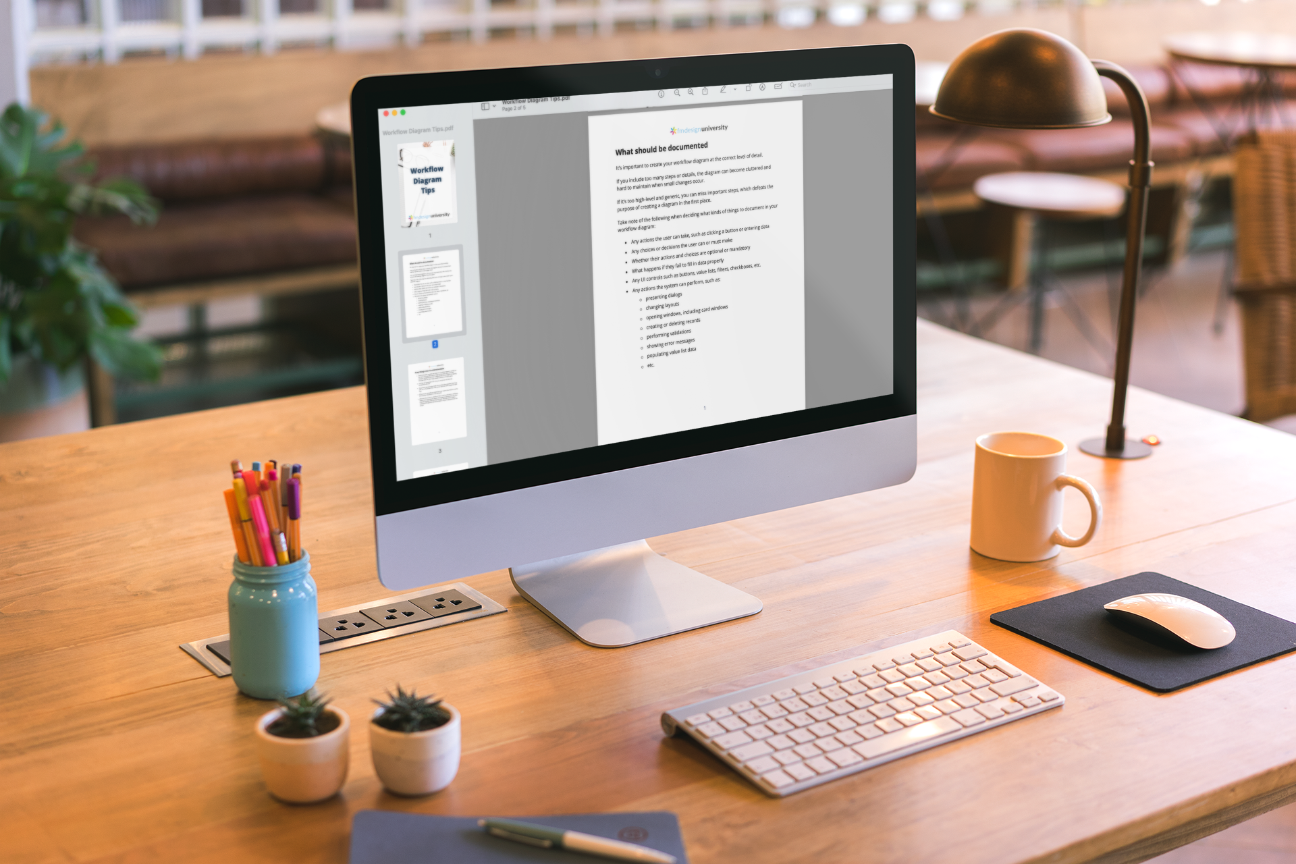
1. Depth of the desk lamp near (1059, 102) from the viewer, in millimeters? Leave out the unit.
1681
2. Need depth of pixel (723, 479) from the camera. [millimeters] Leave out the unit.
1577
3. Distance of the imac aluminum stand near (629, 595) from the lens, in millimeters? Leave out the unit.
1585
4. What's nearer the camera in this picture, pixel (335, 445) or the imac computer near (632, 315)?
imac computer near (632, 315)
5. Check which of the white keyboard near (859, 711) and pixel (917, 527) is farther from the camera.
pixel (917, 527)
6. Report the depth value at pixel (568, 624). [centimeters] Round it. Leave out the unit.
154
